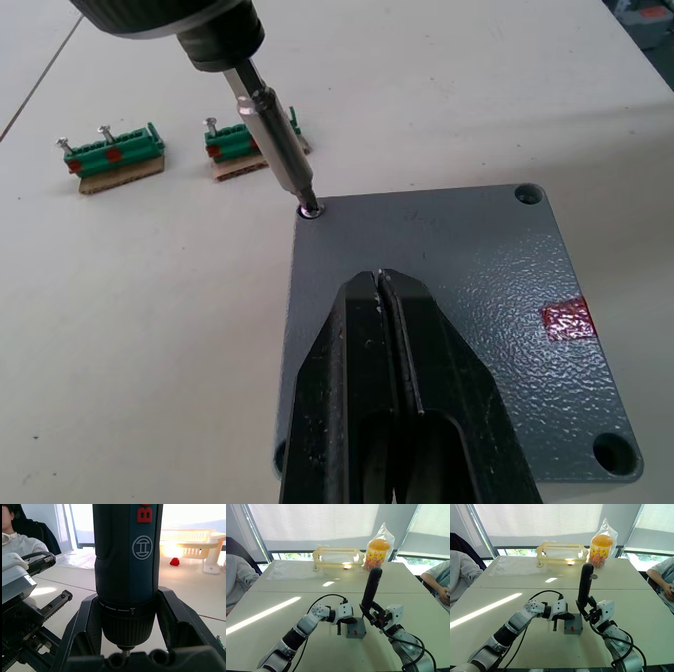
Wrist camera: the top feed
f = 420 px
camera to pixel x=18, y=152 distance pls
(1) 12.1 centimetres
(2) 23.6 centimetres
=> (2)
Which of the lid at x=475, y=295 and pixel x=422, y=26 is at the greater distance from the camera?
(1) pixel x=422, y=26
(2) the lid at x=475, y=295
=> (1)
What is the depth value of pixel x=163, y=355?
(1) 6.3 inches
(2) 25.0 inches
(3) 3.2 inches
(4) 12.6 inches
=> (1)
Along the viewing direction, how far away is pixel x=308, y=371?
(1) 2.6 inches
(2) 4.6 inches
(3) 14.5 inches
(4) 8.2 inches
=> (1)
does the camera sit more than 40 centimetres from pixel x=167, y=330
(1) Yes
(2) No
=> (2)
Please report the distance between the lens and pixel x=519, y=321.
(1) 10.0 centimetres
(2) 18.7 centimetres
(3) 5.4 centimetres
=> (1)
